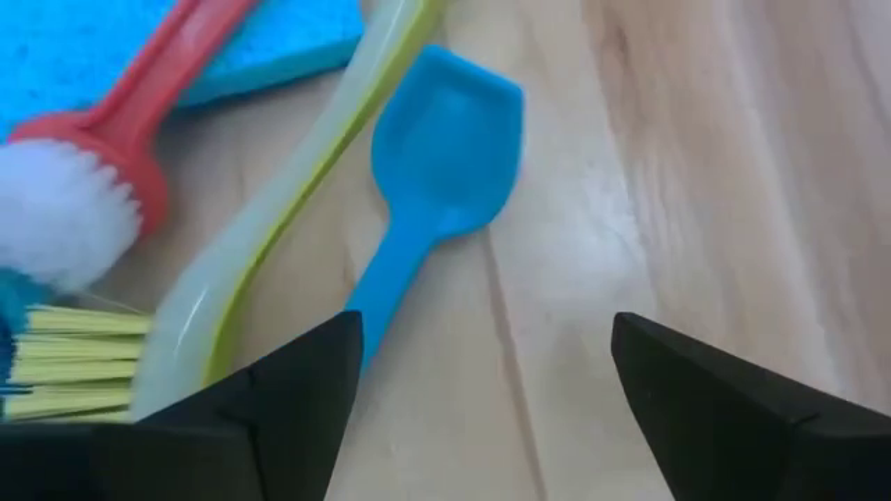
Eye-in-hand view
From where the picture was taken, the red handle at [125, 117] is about 12.0 cm away.
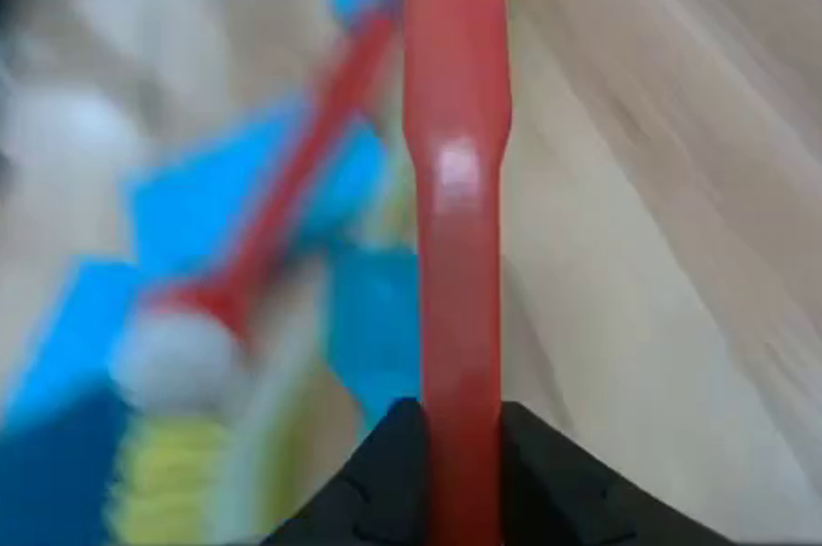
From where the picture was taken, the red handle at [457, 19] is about 9.8 cm away.
